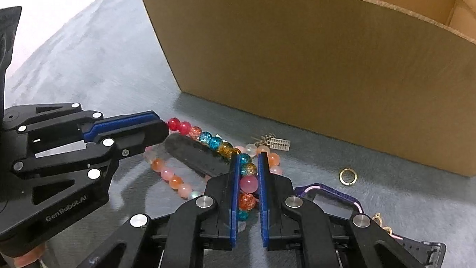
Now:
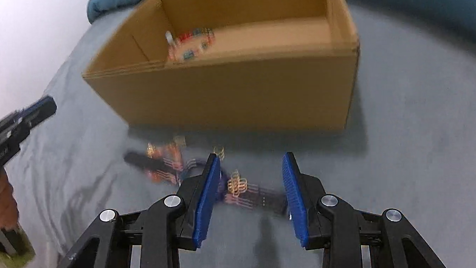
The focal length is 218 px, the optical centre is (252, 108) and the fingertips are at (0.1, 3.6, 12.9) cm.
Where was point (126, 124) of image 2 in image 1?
[175, 90]
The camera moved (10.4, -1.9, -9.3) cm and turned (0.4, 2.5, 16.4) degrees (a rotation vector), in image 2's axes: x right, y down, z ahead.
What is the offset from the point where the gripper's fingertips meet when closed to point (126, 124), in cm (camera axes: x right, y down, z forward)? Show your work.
In image 1: (175, 90)
Lens distortion: too large to triangulate
Estimated depth ~ 29.7 cm
Right of the camera ~ -19.5 cm
Down from the camera ~ 2.5 cm
Offset = (right, down, depth) - fingertips = (-19.5, 2.5, 29.7) - (0.1, 3.6, 12.9) = (-19.6, -1.1, 16.8) cm
Between the fingers? no
